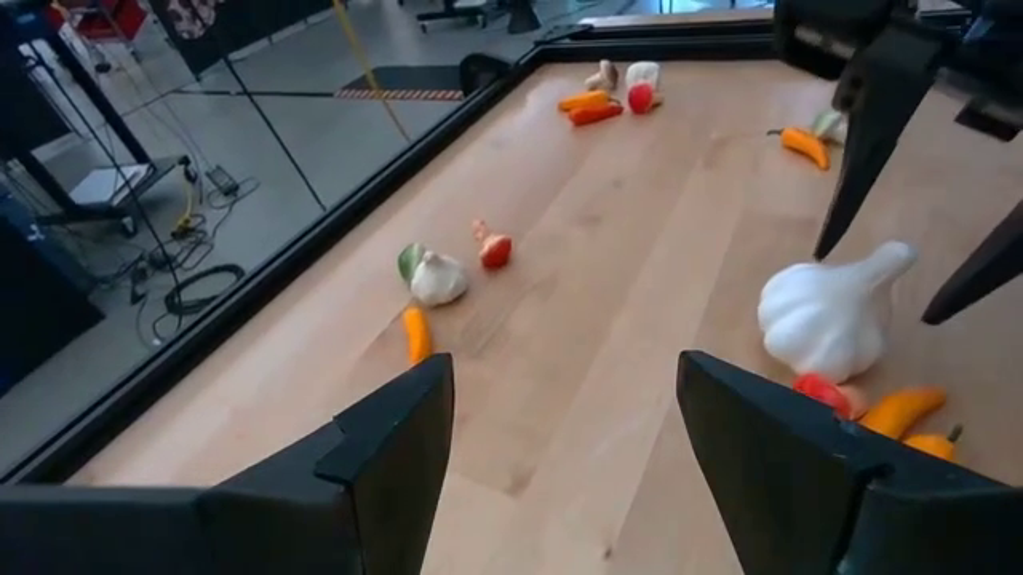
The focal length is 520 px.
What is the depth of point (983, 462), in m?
0.210
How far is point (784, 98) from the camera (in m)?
0.475
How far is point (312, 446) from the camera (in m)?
0.066
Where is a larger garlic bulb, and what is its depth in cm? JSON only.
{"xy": [825, 302], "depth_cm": 23.2}
